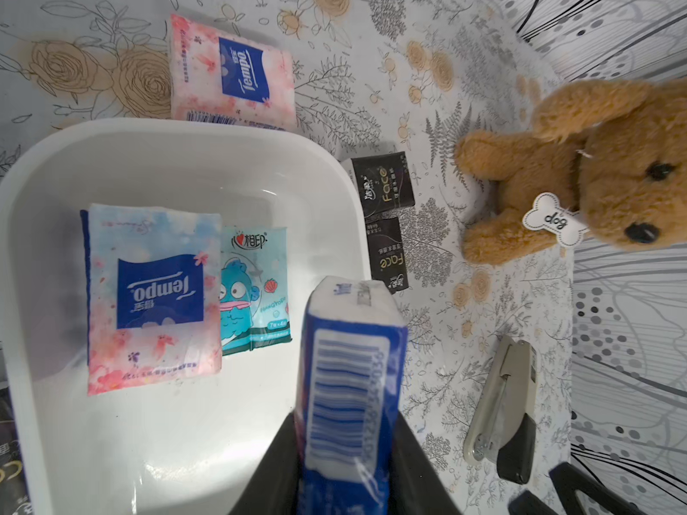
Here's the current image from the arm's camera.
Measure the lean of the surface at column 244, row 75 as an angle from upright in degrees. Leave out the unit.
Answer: 88
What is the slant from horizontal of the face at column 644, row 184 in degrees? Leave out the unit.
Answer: 80
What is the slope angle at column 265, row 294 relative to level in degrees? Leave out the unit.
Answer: 2
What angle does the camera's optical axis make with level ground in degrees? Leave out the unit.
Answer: 57
